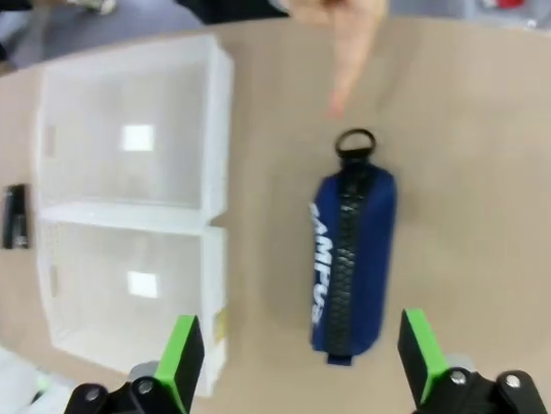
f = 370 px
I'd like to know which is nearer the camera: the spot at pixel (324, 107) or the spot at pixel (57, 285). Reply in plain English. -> Measured from the camera, the closer of the spot at pixel (324, 107) and the spot at pixel (57, 285) is the spot at pixel (324, 107).
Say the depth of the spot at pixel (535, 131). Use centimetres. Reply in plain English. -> The spot at pixel (535, 131) lies at roughly 34.7 cm from the camera.
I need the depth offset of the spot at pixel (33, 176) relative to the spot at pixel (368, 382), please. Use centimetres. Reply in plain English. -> The depth of the spot at pixel (33, 176) exceeds that of the spot at pixel (368, 382) by 12.4 cm.
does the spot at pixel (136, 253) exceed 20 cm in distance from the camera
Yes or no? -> Yes.
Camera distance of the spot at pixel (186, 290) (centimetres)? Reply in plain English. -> From the viewpoint of this photo, the spot at pixel (186, 290) is 48.7 cm away.
